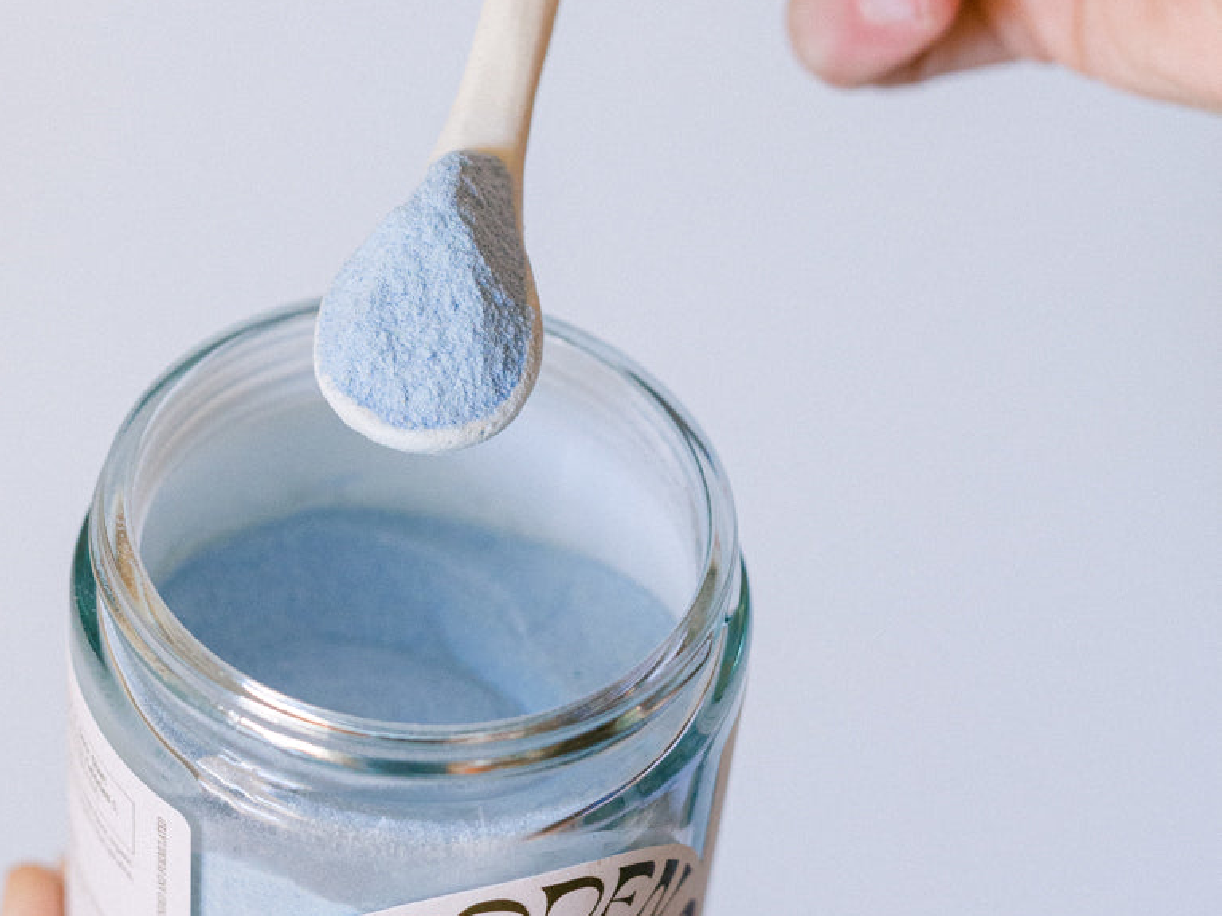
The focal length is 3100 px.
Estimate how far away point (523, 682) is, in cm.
38.4
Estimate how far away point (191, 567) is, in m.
0.39
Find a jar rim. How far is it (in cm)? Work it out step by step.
Pixel: (402, 736)
Opposite edges: (75, 577), (719, 634)
Span in the image = sqrt((719 - 75)^2 + (634 - 577)^2) = 647 px
Real span: about 7.3 cm
Distance = focal length * real span / span in the image = 3100 * 7.3 / 647 = 35.0 cm
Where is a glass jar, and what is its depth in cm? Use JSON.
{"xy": [389, 857], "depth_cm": 34.1}
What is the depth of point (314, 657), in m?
0.38
